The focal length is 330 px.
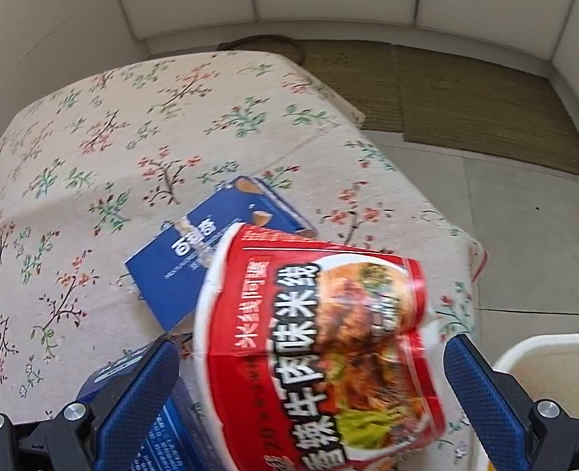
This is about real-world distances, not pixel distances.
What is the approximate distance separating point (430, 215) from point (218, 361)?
15.3 centimetres

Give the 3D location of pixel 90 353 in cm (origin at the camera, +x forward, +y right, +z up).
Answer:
(17.2, -12.7, -7.2)

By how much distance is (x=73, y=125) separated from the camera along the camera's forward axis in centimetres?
28.3

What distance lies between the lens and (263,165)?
0.743ft

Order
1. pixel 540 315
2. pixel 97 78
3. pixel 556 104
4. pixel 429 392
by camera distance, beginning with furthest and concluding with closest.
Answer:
pixel 556 104 → pixel 540 315 → pixel 97 78 → pixel 429 392

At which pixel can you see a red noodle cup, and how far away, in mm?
(319,350), 107 mm

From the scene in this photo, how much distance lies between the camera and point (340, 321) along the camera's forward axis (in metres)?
0.109

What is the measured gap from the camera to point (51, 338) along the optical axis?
0.180m

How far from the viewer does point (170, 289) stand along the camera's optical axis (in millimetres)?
169

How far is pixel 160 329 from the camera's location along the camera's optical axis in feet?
0.577

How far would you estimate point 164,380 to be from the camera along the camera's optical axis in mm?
97

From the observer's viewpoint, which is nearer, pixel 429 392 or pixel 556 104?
pixel 429 392

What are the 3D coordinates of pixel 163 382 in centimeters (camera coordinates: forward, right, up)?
(9.6, -4.2, -4.8)

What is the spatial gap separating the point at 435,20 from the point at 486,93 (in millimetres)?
223

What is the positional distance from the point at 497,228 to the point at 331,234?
0.409m

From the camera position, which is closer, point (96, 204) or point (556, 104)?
point (96, 204)

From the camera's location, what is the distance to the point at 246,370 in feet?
0.352

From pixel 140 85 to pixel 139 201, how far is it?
0.530 ft
